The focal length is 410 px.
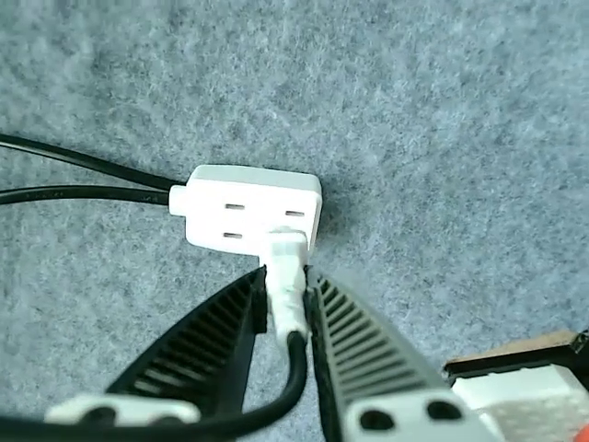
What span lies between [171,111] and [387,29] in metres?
0.088

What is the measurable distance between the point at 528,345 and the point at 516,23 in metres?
0.150

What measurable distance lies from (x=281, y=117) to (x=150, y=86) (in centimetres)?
5.2

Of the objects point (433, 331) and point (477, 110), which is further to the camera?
point (433, 331)

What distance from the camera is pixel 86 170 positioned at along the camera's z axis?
0.179 meters

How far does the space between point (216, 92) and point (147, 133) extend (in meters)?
0.034

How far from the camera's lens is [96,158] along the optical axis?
173 mm

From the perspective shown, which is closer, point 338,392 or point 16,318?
point 338,392

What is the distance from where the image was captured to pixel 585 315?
19.9cm

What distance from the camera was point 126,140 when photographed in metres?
0.172

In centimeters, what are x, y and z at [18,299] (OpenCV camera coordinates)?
(-13.6, 3.8, 20.6)

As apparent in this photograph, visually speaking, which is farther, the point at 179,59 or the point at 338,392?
the point at 179,59

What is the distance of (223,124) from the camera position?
167 millimetres

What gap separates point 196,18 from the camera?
15.1 cm

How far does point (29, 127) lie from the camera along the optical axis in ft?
0.562

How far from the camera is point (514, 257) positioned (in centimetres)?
18.6

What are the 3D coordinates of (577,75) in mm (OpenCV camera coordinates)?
(105, -55, 155)
